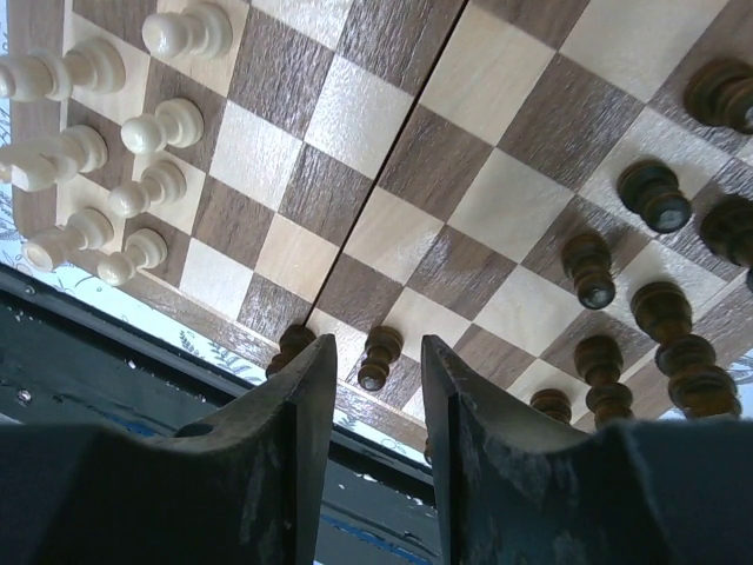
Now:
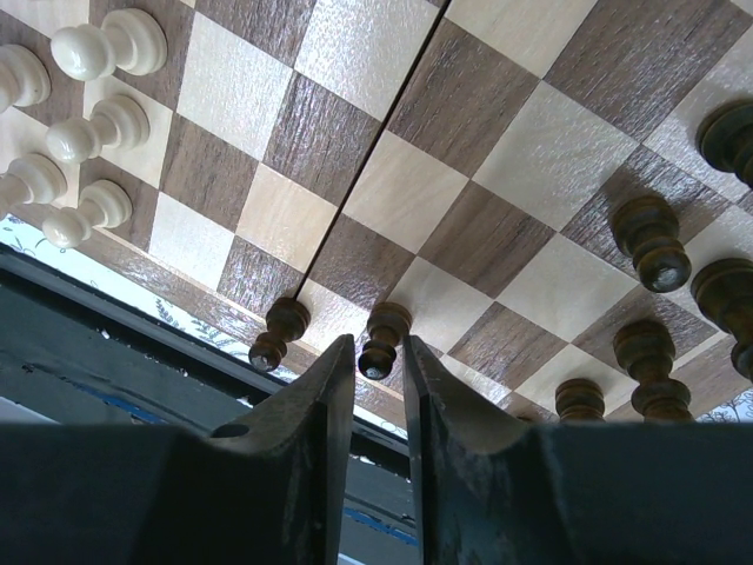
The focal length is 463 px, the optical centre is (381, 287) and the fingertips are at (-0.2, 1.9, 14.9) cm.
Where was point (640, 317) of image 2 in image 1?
[594, 333]
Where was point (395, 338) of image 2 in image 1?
[389, 356]
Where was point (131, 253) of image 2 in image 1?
[163, 289]
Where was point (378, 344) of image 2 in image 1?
[374, 360]
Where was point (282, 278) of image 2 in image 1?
[294, 308]
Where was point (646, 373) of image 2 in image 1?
[598, 379]
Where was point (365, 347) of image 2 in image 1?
[363, 363]
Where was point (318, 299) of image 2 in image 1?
[324, 325]
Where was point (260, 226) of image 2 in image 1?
[275, 264]
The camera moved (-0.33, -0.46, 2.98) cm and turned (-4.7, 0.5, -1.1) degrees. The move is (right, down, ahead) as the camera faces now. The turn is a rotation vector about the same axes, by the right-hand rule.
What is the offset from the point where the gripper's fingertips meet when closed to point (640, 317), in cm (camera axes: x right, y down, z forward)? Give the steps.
Match in image 1: (594, 333)
Lens distortion: small
Without the rotation = (594, 333) rotated by (4.7, -0.5, 1.1) degrees = (588, 299)
Parallax in x = 588 − 640 = -52 px
Pixels from centre = 588 − 381 = 207 px
Depth = (focal length × move right − pixels from centre × move ahead) / parallax = (463 × (-0.33) − 207 × 2.98) / (-52) = (-152.79 − 616.86) / (-52) = -769.65 / (-52) = 14.8 cm
Right of the camera = (x − centre x) × depth / focal length = (640 − 381) × 14.8 / 463 = 8.3 cm
Down from the camera = (y − centre y) × depth / focal length = (317 − 287) × 14.8 / 463 = 1.0 cm
From the fingertips = (right, down, depth) − fingertips = (8.3, 1.0, 14.8) − (-0.2, 1.9, 14.9) = (8.5, -0.9, -0.1) cm
Would closing now pinch that exact spot? no
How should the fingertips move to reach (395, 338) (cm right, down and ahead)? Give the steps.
Match in image 1: (389, 356)
Lens distortion: small
Without the rotation = (389, 356) rotated by (4.7, -0.5, 1.1) degrees = (384, 318)
Parallax in y = 318 − 338 = -20 px
Pixels from centre = 318 − 287 = 31 px
Depth = (focal length × move down − pixels from centre × move ahead) / parallax = (463 × (-0.46) − 31 × 2.98) / (-20) = (-212.98 − 92.38) / (-20) = -305.36 / (-20) = 15.3 cm
Right of the camera = (x − centre x) × depth / focal length = (395 − 381) × 15.3 / 463 = 0.5 cm
Down from the camera = (y − centre y) × depth / focal length = (338 − 287) × 15.3 / 463 = 1.7 cm
From the fingertips = (right, down, depth) − fingertips = (0.5, 1.7, 15.3) − (-0.2, 1.9, 14.9) = (0.7, -0.2, 0.4) cm
Would closing now pinch that exact spot? yes
